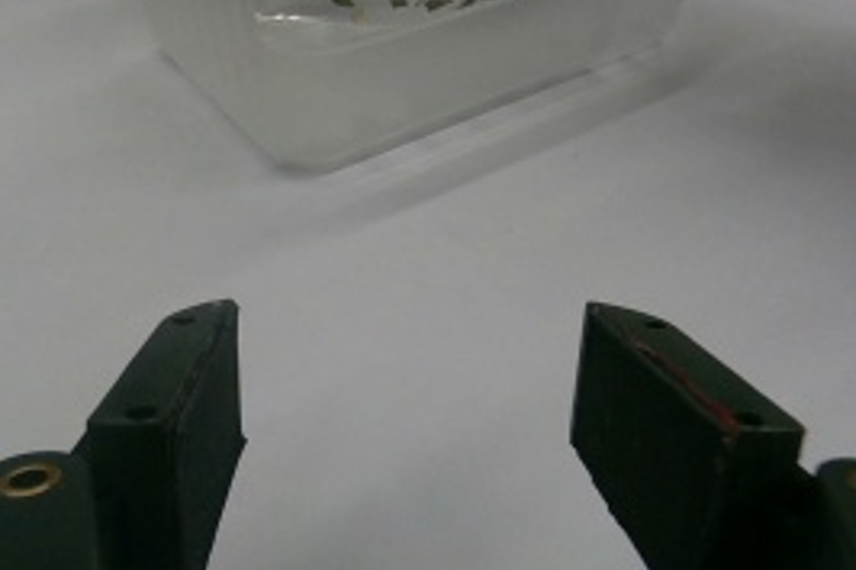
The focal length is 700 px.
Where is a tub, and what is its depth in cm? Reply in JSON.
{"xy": [416, 40], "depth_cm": 23.3}
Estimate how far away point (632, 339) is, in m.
0.089
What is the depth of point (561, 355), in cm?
20.6
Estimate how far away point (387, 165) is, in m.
0.263
